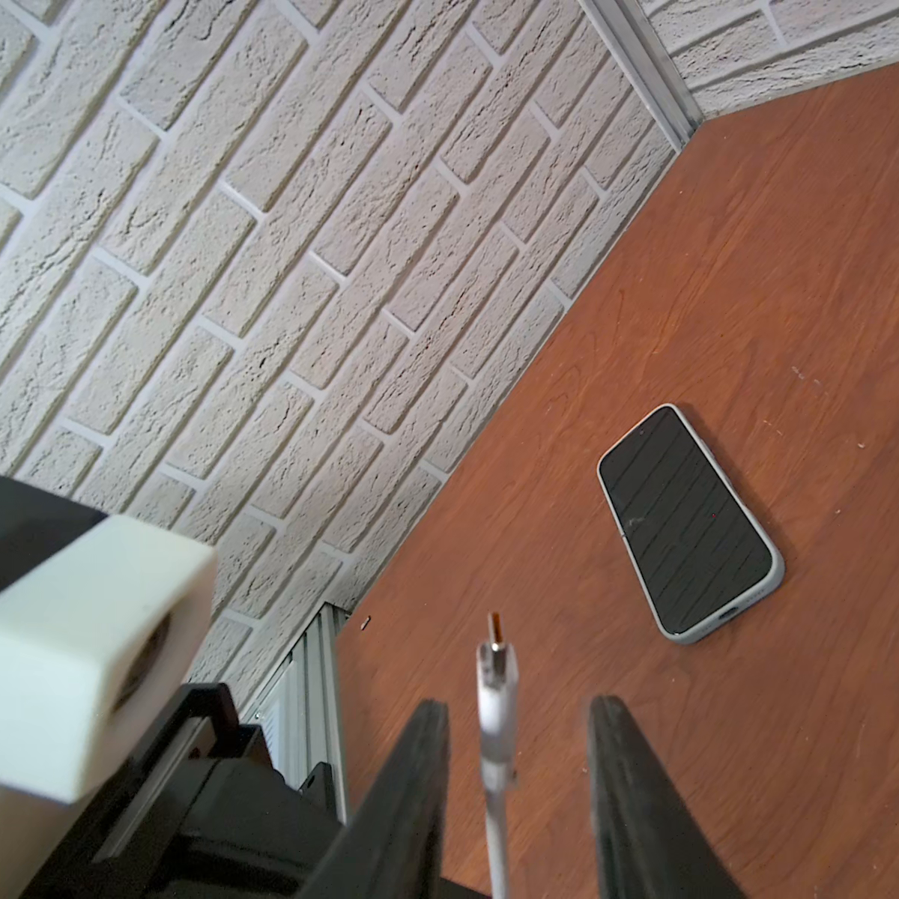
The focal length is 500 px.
To grasp the grey case, the gripper must open about 74 mm.
From where the picture was taken, the grey case is about 306 mm away.
